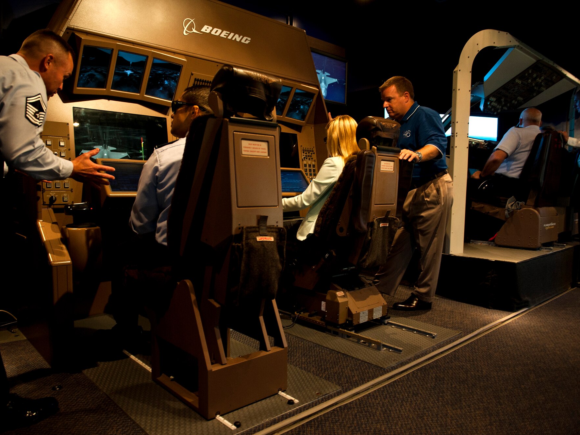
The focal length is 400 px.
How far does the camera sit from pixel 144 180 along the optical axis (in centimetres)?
193

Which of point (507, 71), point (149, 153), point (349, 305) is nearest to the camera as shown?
point (349, 305)

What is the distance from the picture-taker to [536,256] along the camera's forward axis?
146 inches

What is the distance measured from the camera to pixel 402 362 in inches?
89.7

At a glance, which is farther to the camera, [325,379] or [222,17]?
[222,17]

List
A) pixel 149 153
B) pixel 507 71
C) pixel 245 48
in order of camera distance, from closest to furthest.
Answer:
1. pixel 149 153
2. pixel 245 48
3. pixel 507 71

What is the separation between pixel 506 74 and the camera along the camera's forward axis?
5.10 meters

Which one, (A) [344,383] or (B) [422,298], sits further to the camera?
(B) [422,298]

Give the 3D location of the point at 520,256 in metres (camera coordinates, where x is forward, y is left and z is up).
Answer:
(3.67, -2.09, -0.35)

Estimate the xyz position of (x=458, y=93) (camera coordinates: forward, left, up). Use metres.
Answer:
(3.59, -1.51, 1.11)

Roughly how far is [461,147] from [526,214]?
1.24 metres

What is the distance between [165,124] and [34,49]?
1.57 meters

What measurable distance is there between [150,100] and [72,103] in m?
0.58

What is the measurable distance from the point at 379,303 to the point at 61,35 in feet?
9.44

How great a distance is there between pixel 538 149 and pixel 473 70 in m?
2.66

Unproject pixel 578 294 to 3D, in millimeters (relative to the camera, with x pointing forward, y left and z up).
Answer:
(4065, -2904, -776)

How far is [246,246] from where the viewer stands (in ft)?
5.15

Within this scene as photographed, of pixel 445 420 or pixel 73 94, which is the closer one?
pixel 445 420

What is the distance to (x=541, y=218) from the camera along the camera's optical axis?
13.7ft

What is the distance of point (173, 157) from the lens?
1.93m

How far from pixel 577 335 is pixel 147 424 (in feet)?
9.48

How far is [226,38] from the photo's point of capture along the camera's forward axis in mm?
3584

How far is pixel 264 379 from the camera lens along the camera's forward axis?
178 cm
